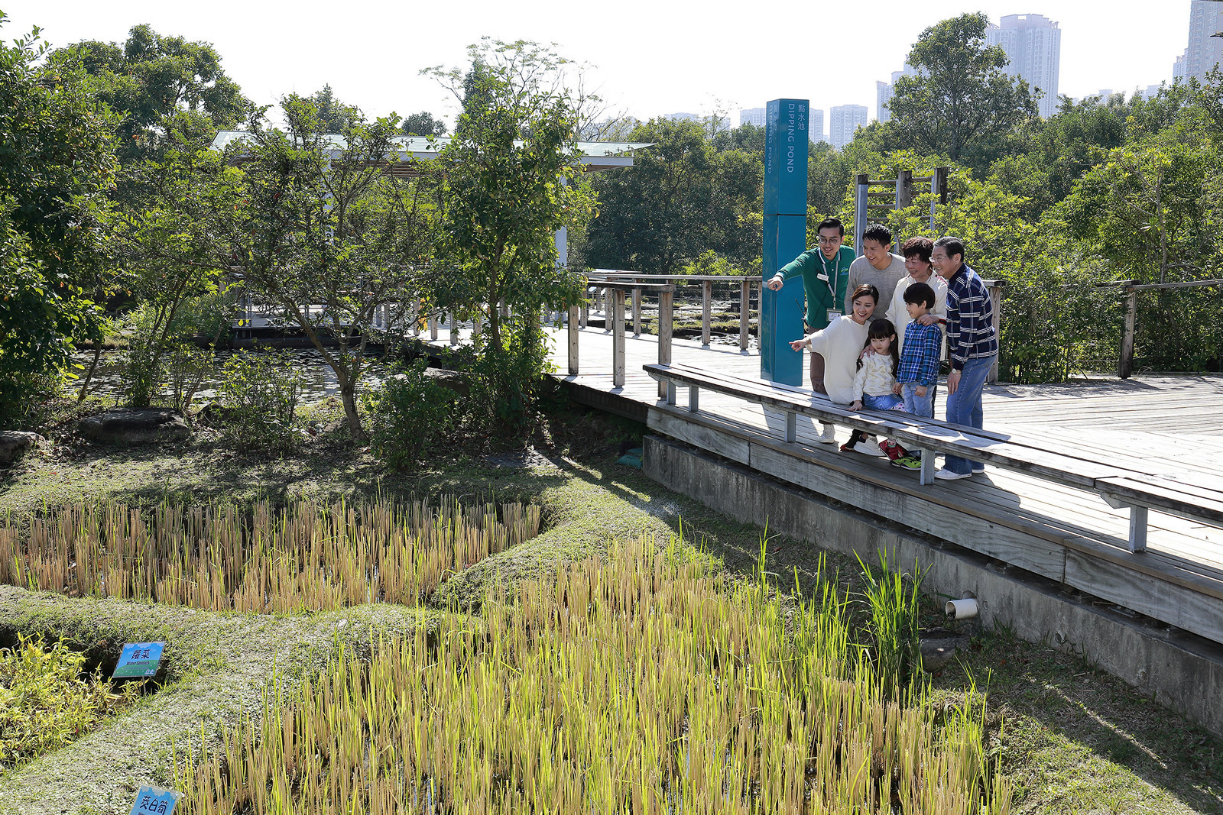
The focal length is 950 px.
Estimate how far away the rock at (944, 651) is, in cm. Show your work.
Edge pixels: (919, 644), (969, 644)
Physical size: about 22.6 cm
Size in the image = 969 - 919 = 50 px
Depth = focal length * physical size / size in the image = 950 * 22.6 / 50 = 429.4 cm
